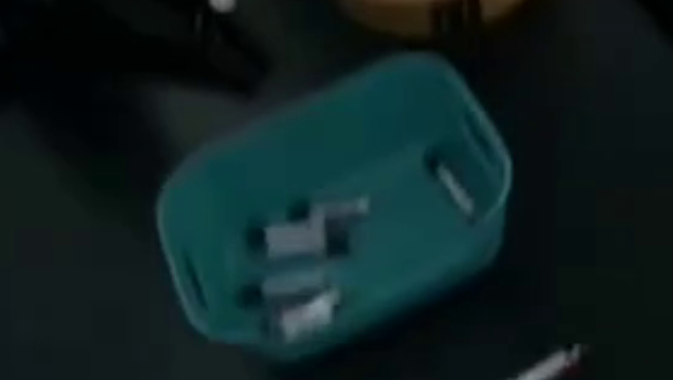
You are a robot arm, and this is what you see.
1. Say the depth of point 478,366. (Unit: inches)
about 14.1 in
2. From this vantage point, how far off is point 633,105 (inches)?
about 16.3 in
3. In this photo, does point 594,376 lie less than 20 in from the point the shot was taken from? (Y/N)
Y
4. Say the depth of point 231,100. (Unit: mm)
about 494 mm
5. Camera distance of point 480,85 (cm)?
about 44.7 cm
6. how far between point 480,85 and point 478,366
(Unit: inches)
about 6.5 in
